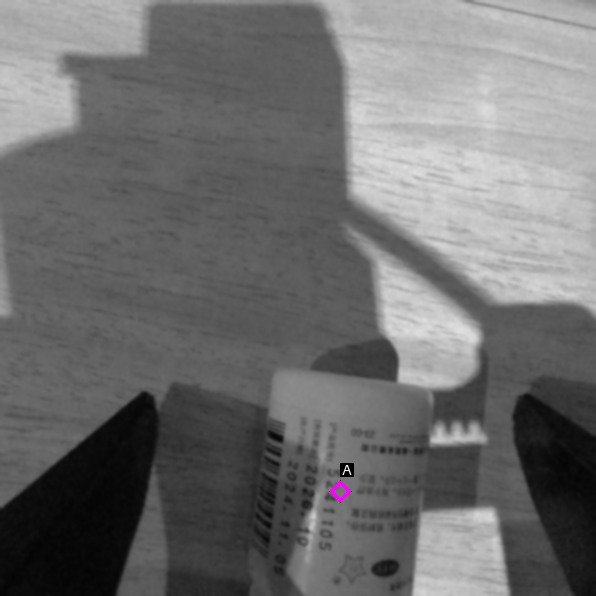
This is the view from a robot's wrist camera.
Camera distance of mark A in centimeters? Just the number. 8.0
